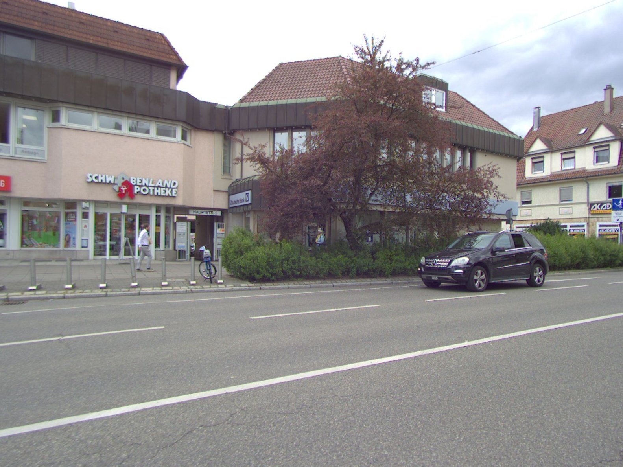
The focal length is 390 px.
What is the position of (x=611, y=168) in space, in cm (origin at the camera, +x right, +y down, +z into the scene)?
(2605, -541, 3418)

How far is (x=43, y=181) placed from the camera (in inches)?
668

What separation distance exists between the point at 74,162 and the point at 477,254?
1685cm

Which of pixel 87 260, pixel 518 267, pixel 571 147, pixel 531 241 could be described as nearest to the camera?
pixel 518 267

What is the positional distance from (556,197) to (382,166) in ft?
99.7

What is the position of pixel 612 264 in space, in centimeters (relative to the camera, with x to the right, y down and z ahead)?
(1599, 158, 2089)

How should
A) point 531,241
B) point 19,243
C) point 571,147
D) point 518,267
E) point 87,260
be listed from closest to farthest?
point 518,267
point 531,241
point 87,260
point 19,243
point 571,147

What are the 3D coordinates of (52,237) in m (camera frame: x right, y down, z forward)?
(-12.52, 0.20, 18.46)

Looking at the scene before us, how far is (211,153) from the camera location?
21147 millimetres

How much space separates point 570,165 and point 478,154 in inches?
756

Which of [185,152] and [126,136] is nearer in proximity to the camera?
[126,136]

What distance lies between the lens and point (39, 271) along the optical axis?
42.3 ft

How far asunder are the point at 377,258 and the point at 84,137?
14.0 m

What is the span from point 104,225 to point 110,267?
8.88 metres

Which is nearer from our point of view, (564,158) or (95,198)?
(95,198)

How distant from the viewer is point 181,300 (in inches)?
337

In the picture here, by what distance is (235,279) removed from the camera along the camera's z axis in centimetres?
1211

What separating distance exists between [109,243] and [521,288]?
20.4 metres

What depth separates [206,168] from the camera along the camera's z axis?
21078mm

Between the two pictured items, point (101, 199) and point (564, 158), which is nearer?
point (101, 199)

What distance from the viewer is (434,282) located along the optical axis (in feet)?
42.4

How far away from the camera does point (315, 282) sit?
41.5ft

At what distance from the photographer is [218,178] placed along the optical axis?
21295 millimetres
